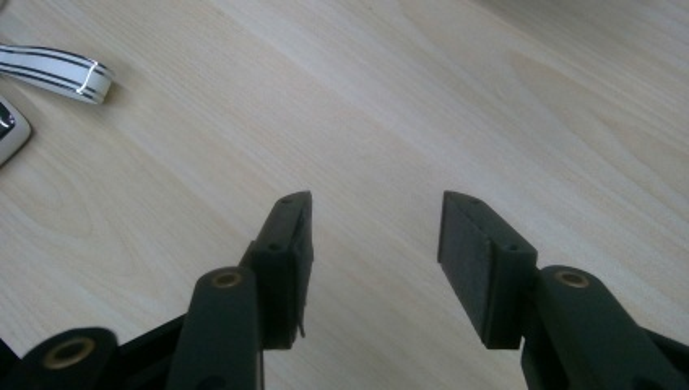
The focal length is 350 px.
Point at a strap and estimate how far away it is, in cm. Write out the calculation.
Pixel: (56, 72)
Endpoints: (47, 90), (61, 50)
Span in the image = √((61 − 47)² + (90 − 50)²) = 42 px
True span ≈ 2.1 cm
Depth = focal length × true span / span in the image = 350 × 2.1 / 42 = 17.5 cm
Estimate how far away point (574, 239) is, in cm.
15.3
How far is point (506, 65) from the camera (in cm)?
16.7
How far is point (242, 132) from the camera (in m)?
0.173
